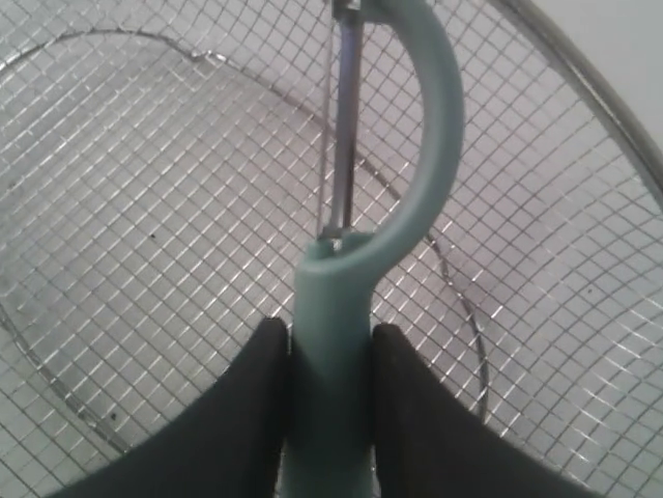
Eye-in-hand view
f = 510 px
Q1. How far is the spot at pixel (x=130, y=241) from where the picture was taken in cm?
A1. 18.4cm

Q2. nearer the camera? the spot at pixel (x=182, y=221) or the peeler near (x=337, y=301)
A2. The peeler near (x=337, y=301)

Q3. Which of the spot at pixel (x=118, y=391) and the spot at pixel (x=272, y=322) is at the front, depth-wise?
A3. The spot at pixel (x=272, y=322)

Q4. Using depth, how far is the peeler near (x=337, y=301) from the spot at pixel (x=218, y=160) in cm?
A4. 11.0cm

